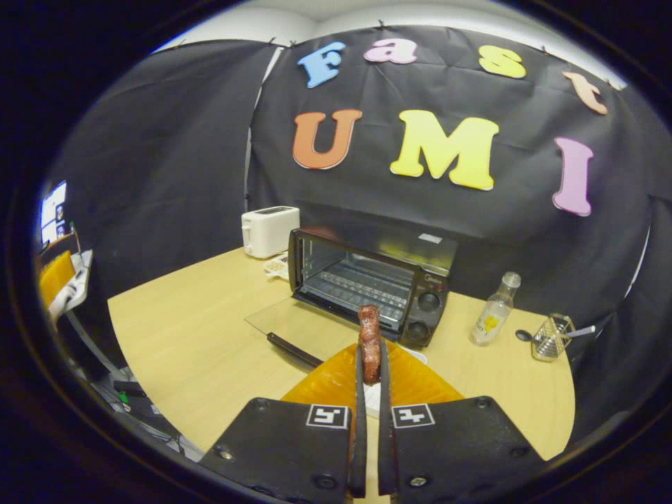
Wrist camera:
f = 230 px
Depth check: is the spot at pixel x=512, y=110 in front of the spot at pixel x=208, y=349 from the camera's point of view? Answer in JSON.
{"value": false}
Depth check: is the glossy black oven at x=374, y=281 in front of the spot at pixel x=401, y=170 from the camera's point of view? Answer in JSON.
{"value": true}
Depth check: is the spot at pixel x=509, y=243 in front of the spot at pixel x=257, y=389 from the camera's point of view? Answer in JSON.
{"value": false}
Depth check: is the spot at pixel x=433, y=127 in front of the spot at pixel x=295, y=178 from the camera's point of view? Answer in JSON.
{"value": true}
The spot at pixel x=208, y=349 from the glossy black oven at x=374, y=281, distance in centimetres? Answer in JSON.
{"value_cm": 43.4}
